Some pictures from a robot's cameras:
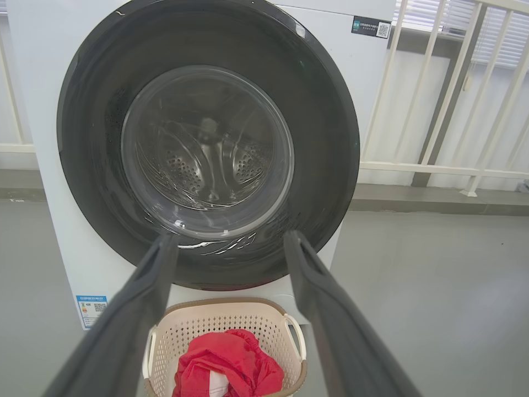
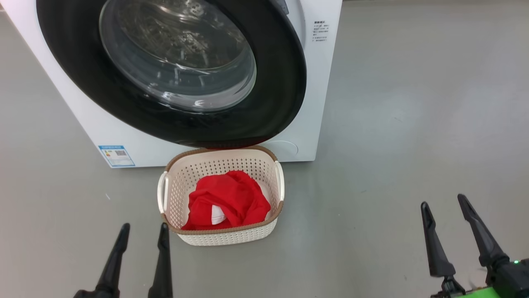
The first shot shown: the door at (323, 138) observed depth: 47 cm
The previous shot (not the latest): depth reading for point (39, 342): 59 cm
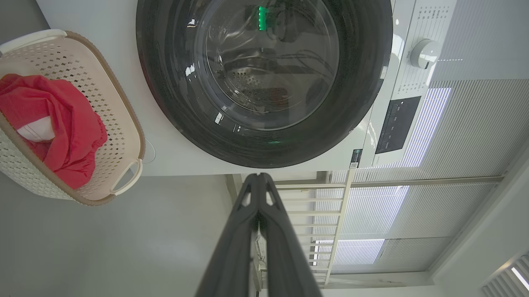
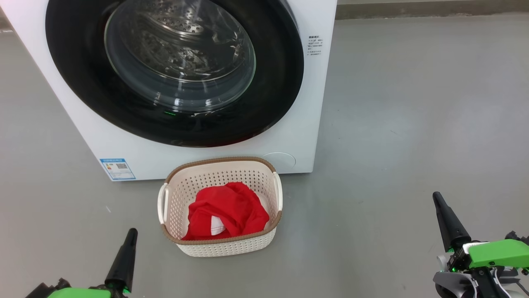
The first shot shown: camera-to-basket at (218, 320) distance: 63 cm
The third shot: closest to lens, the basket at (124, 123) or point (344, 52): point (344, 52)
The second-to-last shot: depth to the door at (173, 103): 45 cm
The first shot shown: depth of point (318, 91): 44 cm
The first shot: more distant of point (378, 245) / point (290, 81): point (378, 245)
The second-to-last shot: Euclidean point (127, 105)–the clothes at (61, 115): 15 cm
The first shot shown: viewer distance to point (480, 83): 163 cm
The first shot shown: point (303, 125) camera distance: 47 cm
